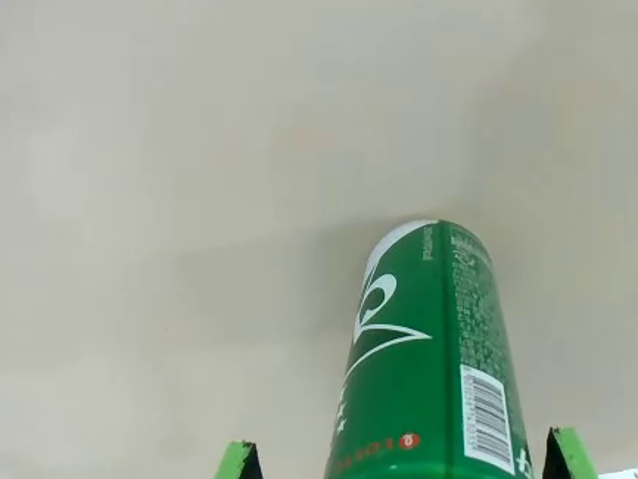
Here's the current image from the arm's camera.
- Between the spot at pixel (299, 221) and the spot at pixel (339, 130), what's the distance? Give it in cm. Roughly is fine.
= 4
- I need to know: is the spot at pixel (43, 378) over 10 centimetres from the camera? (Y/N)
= Y
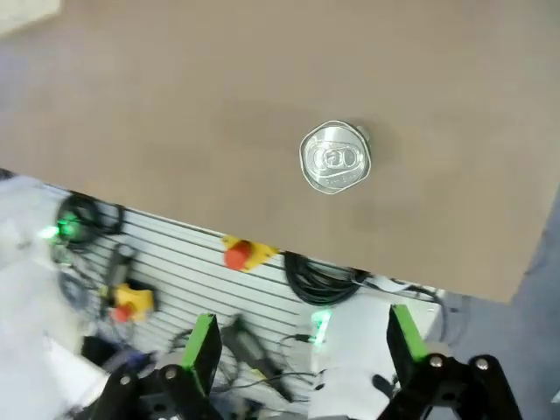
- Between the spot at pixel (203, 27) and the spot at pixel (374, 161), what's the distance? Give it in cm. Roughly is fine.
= 27
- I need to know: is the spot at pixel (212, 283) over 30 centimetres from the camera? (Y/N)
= Y
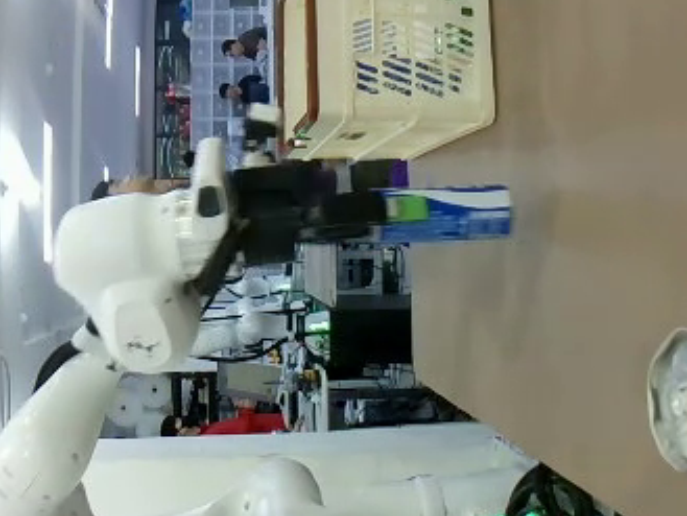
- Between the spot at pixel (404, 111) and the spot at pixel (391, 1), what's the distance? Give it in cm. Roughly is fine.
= 13
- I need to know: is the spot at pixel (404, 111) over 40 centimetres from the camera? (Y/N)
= Y
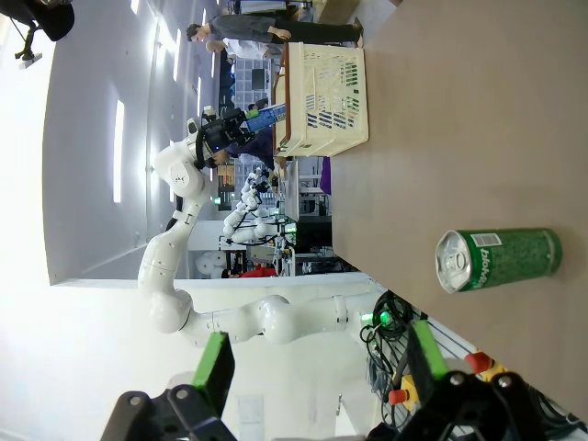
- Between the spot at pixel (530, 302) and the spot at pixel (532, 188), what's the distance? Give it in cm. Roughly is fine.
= 13
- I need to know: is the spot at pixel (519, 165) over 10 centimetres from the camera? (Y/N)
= Y
